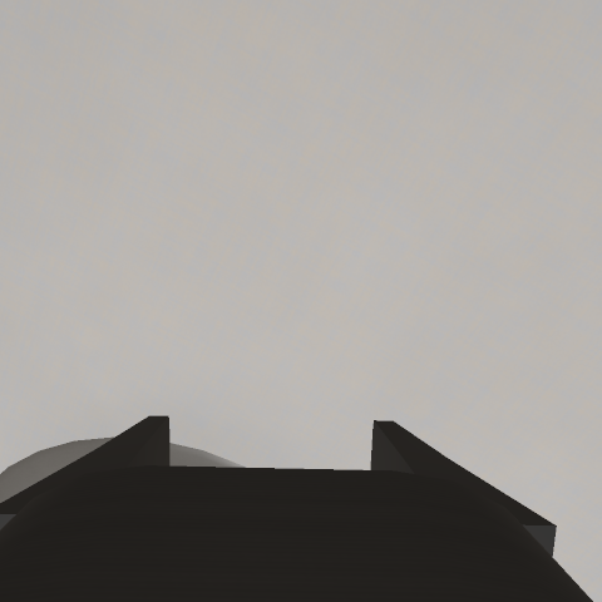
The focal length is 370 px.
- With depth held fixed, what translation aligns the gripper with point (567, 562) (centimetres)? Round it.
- right: 11 cm, down: 6 cm
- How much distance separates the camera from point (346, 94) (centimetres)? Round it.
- approximately 11 cm
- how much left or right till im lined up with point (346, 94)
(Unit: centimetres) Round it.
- right: 2 cm
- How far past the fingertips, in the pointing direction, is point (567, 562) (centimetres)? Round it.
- approximately 2 cm
